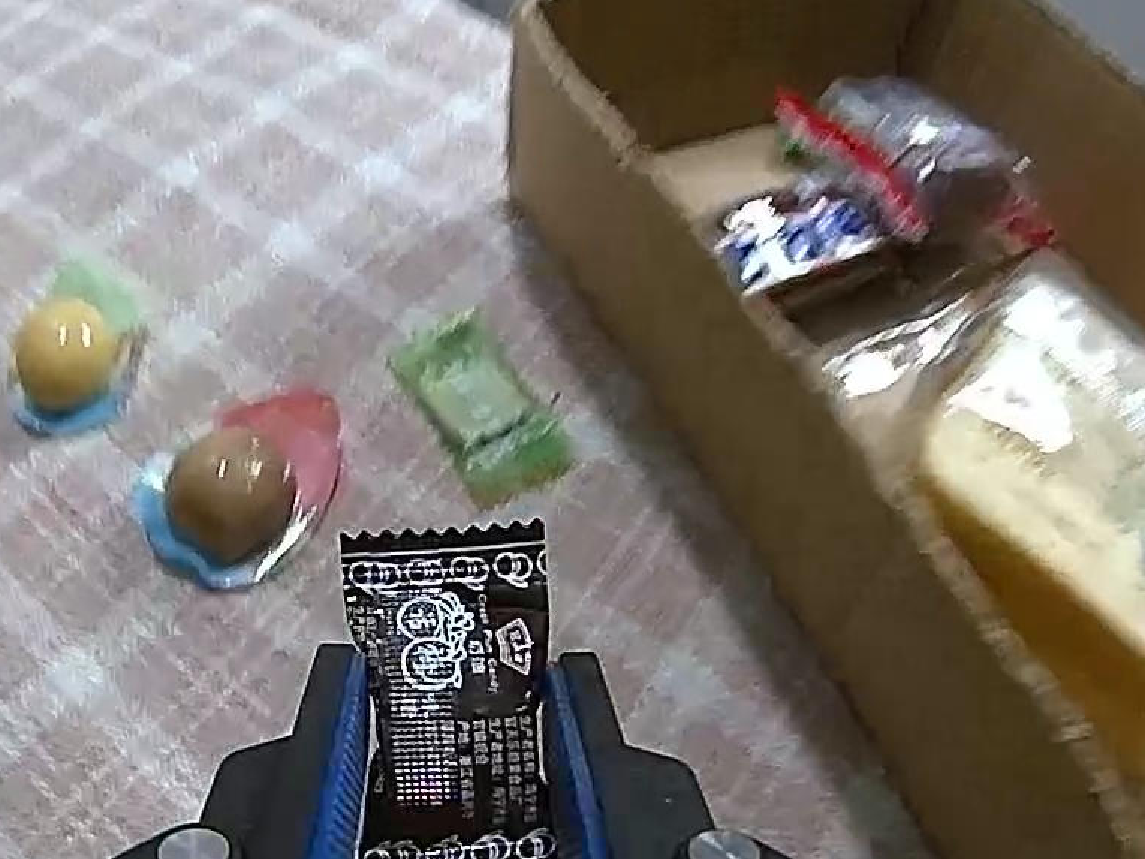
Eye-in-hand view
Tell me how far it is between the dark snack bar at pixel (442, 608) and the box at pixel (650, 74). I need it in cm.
Around 17.9 cm.
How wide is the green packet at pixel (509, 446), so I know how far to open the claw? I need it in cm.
Around 2.3 cm.
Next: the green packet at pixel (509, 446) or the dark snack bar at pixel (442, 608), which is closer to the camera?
The dark snack bar.
